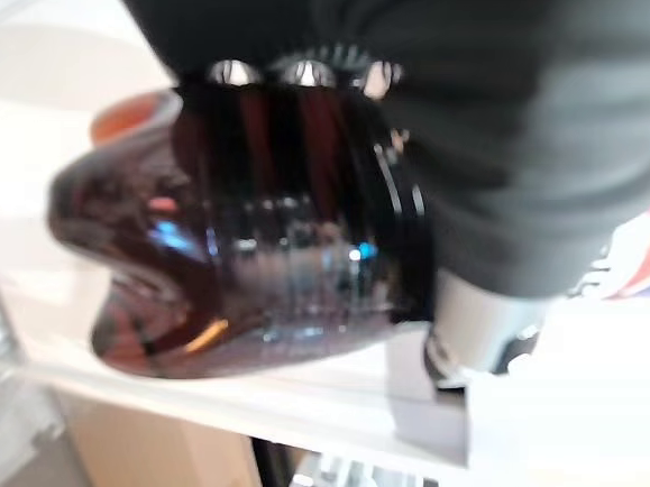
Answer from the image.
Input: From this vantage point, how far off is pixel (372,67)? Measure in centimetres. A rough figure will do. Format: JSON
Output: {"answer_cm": 9}
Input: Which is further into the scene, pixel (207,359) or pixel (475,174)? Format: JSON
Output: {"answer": "pixel (207,359)"}
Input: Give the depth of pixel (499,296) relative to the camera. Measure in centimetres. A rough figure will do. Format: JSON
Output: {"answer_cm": 8}
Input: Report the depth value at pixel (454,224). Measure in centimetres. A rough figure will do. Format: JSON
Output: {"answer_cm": 7}
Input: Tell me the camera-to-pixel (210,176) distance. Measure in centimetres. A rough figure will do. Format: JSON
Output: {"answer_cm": 8}
